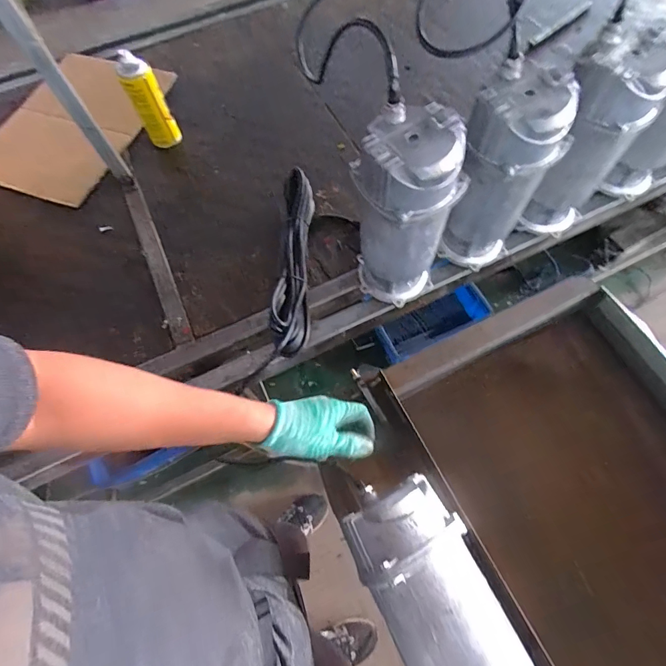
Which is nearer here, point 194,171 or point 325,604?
point 194,171

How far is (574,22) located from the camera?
40.29 inches

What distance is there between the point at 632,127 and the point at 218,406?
650 millimetres

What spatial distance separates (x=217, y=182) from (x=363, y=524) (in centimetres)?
75.3

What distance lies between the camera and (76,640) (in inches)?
7.53

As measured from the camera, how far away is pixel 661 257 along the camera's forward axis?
158.8 cm

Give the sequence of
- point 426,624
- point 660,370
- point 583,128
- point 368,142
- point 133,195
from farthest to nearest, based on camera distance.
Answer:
point 133,195 → point 660,370 → point 583,128 → point 368,142 → point 426,624

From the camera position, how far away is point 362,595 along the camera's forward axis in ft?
3.866

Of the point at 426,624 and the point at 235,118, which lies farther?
the point at 235,118

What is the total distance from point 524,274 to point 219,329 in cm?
145.6

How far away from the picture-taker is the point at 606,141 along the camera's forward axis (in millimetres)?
576

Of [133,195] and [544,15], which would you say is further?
[544,15]

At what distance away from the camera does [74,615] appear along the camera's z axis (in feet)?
0.641

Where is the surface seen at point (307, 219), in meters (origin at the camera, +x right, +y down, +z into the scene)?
(-0.049, -0.217, 0.763)

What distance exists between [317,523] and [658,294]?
158.1cm

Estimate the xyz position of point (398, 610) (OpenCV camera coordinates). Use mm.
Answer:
(70, 301, 421)

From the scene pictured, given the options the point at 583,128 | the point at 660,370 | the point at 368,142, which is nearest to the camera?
the point at 368,142

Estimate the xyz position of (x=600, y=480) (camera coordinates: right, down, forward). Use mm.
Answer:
(489, 270, 710)

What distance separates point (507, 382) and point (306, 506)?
2.649 feet

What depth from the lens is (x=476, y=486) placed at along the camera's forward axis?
806 millimetres

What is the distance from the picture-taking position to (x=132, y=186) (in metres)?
0.886

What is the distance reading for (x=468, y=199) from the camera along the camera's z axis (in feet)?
1.812

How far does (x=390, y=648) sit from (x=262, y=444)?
1.077m
